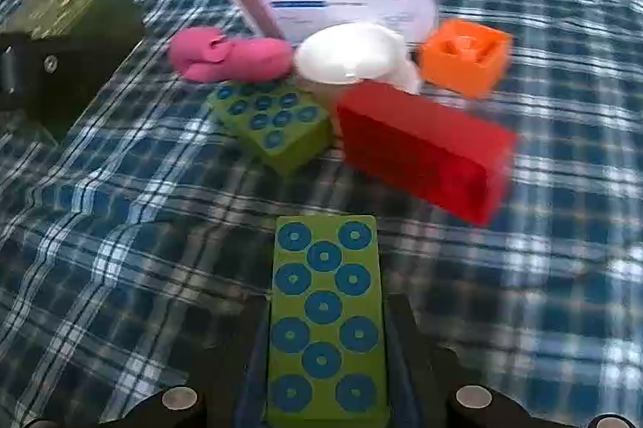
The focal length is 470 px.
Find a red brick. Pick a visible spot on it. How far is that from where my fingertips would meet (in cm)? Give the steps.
Where the fingertips would meet: at (335, 316), depth ≈ 12.9 cm
Red brick: at (428, 148), depth ≈ 15.2 cm
Forward = object depth - fingertip depth = 15.2 - 12.9 = 2.3 cm
Right of the fingertips ≈ 3.1 cm
Down from the fingertips ≈ -4.9 cm
Total distance = sqrt(forward^2 + right^2 + down^2) = sqrt(2.3^2 + 3.1^2 + (-4.9)^2) = 6.2 cm
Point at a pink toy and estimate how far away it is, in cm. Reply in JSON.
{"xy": [230, 57], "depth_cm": 19.8}
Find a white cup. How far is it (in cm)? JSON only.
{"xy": [352, 57], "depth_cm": 20.8}
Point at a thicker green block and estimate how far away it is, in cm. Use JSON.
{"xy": [272, 121], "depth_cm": 19.3}
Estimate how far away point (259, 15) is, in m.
0.23
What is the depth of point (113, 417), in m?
0.13
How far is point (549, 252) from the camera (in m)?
0.15
